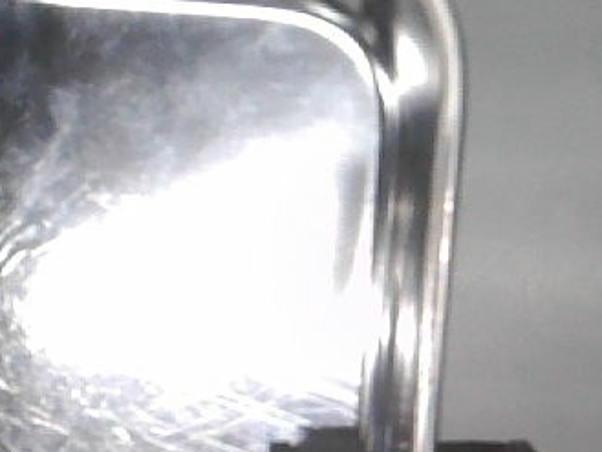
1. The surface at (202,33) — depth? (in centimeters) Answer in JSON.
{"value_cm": 13.7}
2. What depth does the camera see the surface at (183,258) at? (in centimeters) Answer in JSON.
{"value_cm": 13.6}
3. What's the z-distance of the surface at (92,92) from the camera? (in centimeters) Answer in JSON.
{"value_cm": 13.8}
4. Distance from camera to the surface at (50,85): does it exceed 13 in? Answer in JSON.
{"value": false}
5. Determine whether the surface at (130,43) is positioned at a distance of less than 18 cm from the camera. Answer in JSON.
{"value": true}
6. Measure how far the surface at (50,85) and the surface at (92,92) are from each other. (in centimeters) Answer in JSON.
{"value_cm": 0.6}
